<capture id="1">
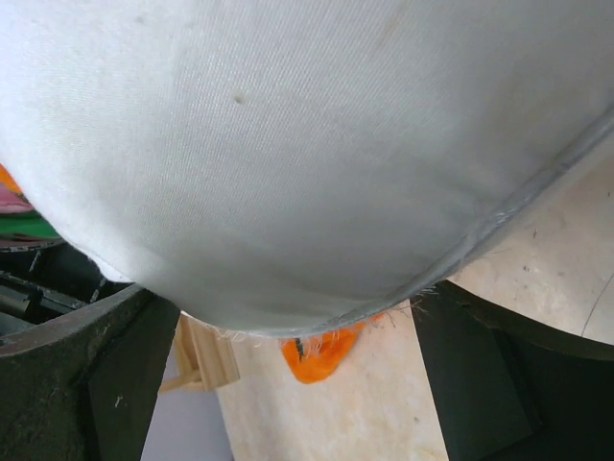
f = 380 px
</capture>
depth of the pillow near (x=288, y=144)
Depth: 7.0 centimetres.

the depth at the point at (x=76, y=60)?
Somewhere near 6.8 centimetres.

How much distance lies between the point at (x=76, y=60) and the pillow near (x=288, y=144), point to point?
4.2 centimetres or so.

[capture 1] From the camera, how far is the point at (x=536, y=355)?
That's 7.0 centimetres.

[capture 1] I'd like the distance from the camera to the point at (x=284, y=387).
The camera is 43.0 centimetres from the point at (x=284, y=387).

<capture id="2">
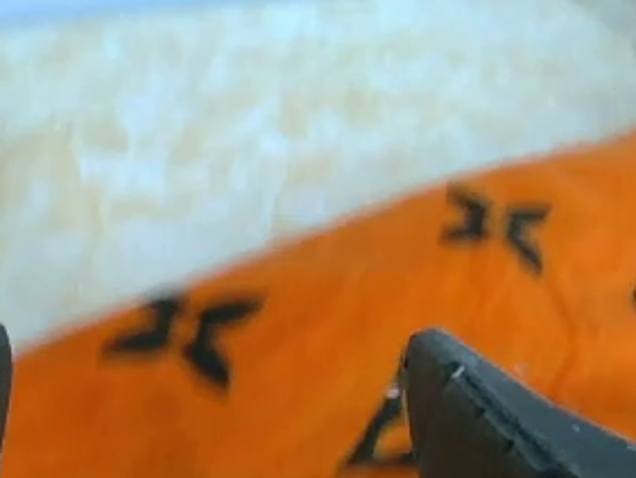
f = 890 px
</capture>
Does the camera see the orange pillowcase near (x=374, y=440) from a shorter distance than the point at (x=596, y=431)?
no

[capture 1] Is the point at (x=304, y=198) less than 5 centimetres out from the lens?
no

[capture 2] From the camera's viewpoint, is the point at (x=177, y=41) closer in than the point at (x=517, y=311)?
no

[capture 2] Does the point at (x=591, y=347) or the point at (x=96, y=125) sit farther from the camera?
The point at (x=96, y=125) is deeper.

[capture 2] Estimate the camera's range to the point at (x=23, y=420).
Its depth is about 27.1 centimetres.

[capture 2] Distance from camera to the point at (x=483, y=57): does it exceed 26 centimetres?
yes

